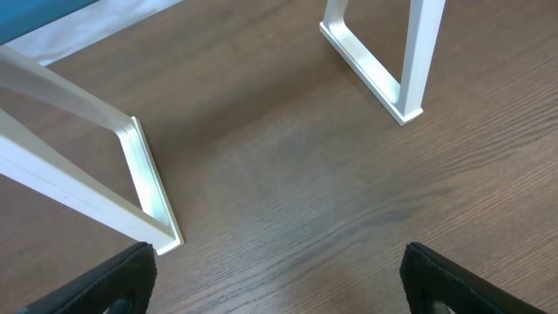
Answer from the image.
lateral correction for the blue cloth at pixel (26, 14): left
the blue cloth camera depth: 0.122 m
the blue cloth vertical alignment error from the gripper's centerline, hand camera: 0.073 m up
